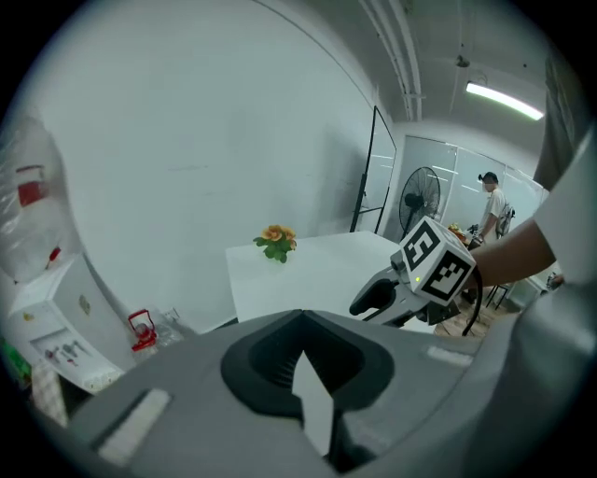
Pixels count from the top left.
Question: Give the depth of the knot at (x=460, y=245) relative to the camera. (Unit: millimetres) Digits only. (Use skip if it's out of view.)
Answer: skip

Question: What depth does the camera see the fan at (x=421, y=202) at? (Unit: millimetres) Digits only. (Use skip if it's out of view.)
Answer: 1276

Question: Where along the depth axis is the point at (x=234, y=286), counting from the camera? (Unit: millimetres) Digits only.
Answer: 340

